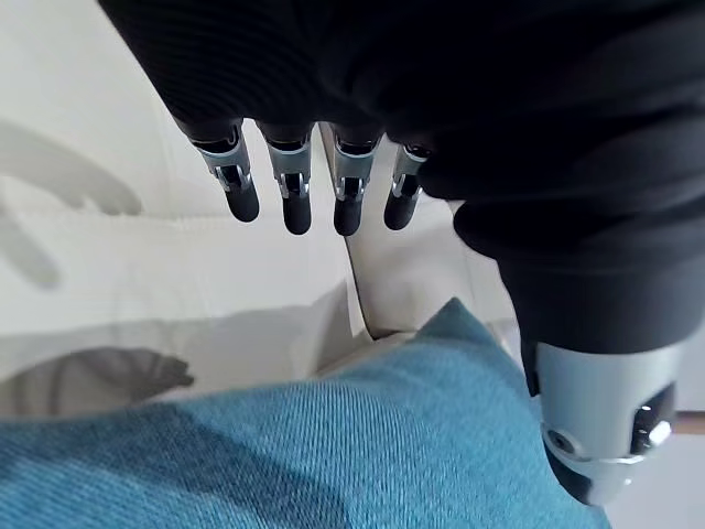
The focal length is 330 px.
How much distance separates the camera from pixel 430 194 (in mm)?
68

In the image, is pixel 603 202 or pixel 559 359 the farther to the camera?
pixel 559 359

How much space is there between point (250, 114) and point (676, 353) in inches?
4.27

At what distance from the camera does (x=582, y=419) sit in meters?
0.077

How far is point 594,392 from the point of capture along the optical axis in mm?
71

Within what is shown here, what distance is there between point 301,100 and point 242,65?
15mm

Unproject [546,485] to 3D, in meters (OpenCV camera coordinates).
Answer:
(0.084, 0.095, 0.152)

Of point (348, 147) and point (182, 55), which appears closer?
point (182, 55)

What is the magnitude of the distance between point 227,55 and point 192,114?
0.024 m

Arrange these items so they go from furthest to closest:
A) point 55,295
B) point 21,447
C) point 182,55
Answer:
point 55,295 > point 21,447 > point 182,55

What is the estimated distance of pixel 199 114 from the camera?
82 millimetres

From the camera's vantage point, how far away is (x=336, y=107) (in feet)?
0.263

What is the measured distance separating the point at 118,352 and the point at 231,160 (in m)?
0.138

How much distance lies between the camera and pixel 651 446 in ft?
0.253

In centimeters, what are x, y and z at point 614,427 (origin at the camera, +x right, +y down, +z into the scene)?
(5.7, 3.4, 7.5)

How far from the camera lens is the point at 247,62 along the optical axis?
6.5 centimetres

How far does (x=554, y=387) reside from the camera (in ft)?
0.251

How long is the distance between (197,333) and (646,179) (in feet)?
0.816

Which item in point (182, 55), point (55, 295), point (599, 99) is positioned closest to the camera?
point (599, 99)

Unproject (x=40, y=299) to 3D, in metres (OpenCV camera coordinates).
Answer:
(-0.159, 0.012, 0.165)

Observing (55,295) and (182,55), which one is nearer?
(182,55)

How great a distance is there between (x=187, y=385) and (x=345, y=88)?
0.729 ft

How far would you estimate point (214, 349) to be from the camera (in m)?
0.243
